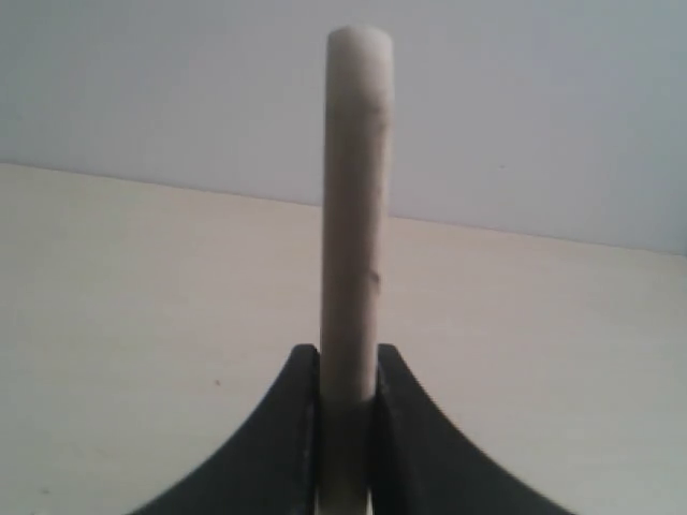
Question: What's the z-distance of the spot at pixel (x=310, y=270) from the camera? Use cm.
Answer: 46.6 centimeters

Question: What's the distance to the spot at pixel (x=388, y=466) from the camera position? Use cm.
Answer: 8.4 centimeters

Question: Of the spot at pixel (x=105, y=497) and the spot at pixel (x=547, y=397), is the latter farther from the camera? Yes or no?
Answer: yes

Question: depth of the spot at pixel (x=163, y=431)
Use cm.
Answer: 30.4 centimeters

